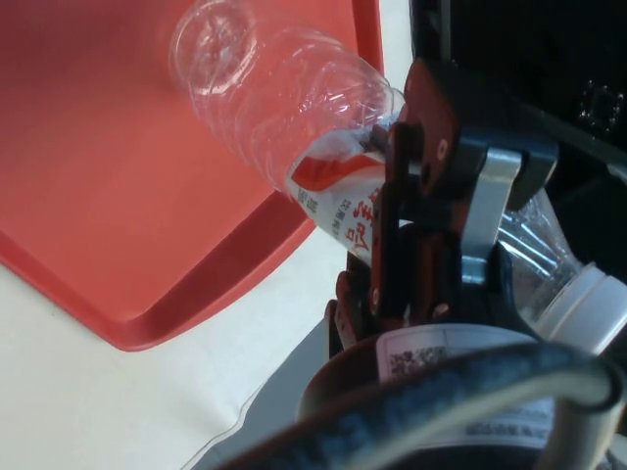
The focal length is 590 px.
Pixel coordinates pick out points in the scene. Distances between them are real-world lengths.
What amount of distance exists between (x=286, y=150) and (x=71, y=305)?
166 mm

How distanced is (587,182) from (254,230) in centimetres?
139.4

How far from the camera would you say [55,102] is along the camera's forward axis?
0.261 m

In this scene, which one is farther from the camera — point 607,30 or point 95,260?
point 607,30

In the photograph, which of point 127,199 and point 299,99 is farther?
point 127,199

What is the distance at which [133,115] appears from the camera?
29.5 centimetres

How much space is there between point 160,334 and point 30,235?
122 mm

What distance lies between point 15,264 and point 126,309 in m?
0.098

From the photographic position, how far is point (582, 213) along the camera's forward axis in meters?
1.507

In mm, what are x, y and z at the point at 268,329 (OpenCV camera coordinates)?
(-43, 77, 544)

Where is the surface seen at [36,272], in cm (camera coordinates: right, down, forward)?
(-13.8, 1.4, 29.8)

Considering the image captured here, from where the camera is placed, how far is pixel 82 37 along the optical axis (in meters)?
0.254

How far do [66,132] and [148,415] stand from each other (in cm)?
27.2

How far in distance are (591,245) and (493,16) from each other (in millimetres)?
682

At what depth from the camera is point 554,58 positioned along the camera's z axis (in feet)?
5.175

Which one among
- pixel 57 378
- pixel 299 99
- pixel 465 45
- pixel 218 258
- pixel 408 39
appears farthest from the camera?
pixel 465 45

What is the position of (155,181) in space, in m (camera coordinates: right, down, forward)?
(-0.089, -0.035, 0.331)

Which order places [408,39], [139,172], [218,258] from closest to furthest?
[139,172]
[218,258]
[408,39]

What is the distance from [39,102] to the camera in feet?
0.838

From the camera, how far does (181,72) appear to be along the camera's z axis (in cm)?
28.2

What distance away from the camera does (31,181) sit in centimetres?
27.4

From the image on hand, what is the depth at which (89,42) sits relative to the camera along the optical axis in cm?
25.7
